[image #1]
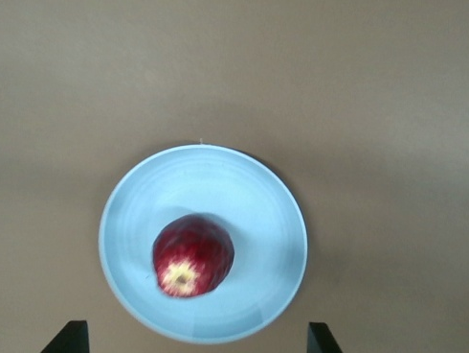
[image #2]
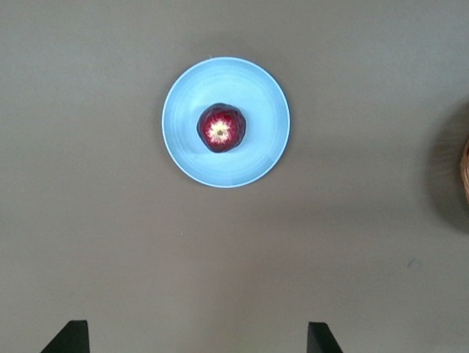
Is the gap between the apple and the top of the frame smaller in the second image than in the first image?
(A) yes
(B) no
(A) yes
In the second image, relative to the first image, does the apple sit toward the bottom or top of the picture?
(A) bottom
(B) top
(B) top
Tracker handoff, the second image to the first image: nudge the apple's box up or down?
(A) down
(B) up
(A) down
